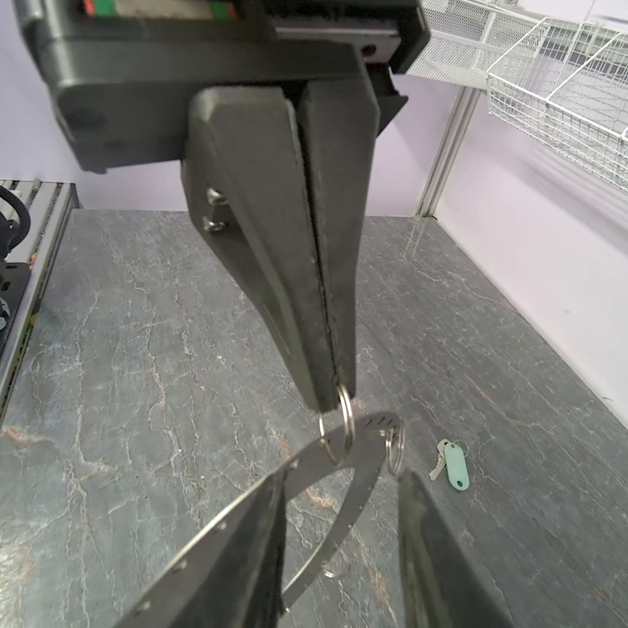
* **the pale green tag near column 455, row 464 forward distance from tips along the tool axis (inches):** 8.8
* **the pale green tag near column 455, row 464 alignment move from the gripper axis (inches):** 5.0 to the right, then 10.2 down
